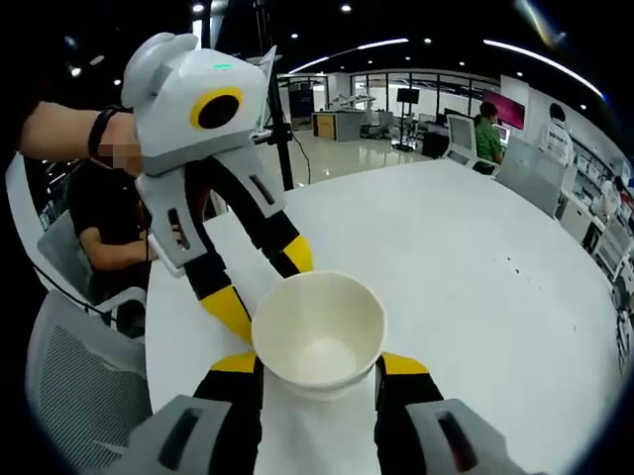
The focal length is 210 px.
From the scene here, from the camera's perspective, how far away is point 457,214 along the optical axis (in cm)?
41.4

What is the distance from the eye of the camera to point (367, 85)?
162.50 inches

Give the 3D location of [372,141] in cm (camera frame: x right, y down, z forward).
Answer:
(133.6, -276.7, 441.4)

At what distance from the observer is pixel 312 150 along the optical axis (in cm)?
369.8

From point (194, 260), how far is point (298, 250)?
0.077 m

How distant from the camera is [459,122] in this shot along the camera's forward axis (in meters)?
1.214

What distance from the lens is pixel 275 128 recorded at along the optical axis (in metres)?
0.563

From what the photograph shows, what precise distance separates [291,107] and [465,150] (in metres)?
5.051

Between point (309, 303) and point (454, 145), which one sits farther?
point (454, 145)

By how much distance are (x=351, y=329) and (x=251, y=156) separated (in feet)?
0.483

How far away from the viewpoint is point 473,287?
25.4cm

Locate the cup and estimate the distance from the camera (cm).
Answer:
(319, 327), 14.5 cm

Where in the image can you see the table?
[475,257]

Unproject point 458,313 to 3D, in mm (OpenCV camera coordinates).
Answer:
(189, 80, 227)

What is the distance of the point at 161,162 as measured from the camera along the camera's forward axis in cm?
8.3

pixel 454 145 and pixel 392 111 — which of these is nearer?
pixel 454 145

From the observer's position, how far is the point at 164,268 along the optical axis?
12.97 inches

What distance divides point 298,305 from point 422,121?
15.902ft
